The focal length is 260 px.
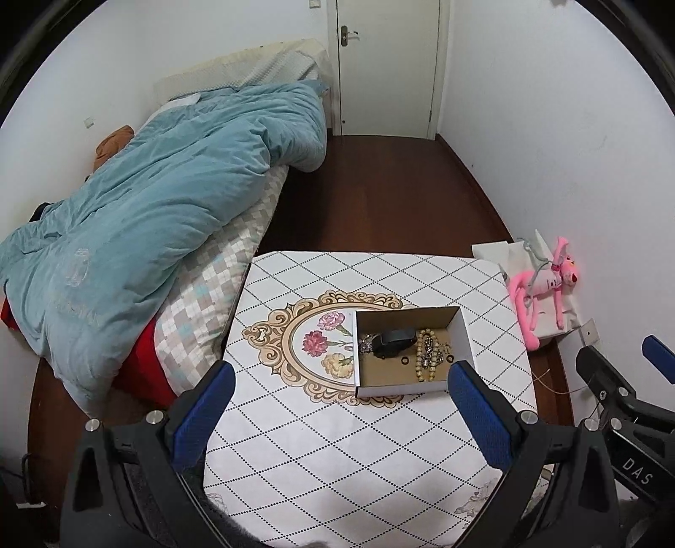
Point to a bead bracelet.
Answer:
(426, 356)

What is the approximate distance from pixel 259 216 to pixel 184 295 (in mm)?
312

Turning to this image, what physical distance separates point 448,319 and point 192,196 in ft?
1.812

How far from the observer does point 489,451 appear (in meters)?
0.067

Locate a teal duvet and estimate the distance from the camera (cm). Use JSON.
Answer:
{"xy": [147, 210], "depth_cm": 39.3}

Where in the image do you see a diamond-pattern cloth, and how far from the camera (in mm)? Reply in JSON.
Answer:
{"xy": [337, 442], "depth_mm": 341}

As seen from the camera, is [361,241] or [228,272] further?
[361,241]

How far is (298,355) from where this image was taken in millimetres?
428

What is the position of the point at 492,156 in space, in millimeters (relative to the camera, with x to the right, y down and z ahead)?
(890, -761, 1181)

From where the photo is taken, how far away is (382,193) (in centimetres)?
148.2

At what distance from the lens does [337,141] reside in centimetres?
198.5

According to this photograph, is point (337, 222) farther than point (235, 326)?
Yes

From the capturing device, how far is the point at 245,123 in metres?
0.607

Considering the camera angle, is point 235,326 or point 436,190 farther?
point 436,190

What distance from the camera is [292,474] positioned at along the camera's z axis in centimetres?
30.8

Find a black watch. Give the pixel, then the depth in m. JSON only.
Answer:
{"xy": [393, 340], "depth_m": 0.385}

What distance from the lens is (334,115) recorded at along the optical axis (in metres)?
1.891

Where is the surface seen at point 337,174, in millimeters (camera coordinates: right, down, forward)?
(-15, -749, 1620)

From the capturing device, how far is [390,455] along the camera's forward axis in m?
0.324

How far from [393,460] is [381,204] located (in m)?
1.322

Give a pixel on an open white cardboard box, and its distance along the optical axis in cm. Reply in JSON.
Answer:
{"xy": [464, 329], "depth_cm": 37.5}

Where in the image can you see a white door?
(386,63)

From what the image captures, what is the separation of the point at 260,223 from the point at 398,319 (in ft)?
1.490
